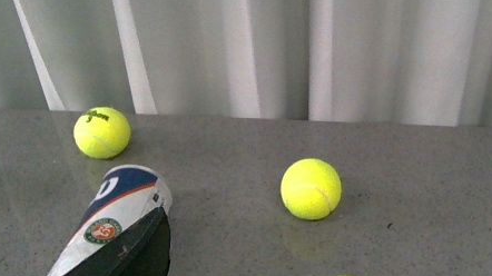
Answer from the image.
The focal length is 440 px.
The gap from the gripper tips to the can seen at (134, 189) is around 38.7 cm.
